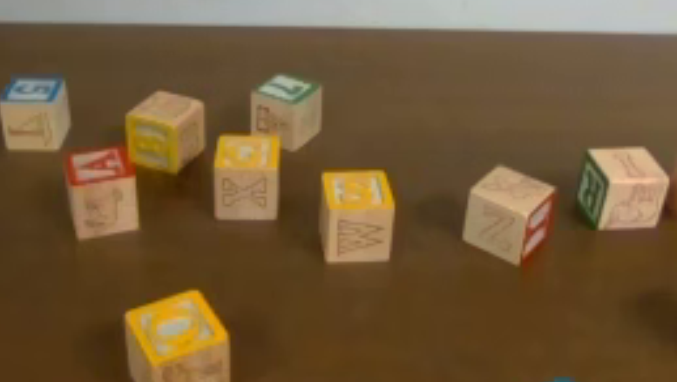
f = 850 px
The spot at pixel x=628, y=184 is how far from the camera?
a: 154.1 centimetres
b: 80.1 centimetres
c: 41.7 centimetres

c

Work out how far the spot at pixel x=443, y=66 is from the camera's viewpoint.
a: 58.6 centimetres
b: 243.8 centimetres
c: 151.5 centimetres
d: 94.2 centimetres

a

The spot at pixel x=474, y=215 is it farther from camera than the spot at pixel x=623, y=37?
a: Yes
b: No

b

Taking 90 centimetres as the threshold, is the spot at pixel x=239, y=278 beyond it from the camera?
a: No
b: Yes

a

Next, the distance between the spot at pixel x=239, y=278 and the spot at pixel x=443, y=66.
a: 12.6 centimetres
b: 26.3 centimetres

b

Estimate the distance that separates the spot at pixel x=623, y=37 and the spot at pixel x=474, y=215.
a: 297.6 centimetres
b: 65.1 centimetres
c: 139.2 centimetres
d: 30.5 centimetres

d

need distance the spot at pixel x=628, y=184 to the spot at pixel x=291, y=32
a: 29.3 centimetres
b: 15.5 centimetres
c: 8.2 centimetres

a

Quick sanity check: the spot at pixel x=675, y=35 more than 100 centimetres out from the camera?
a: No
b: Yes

a

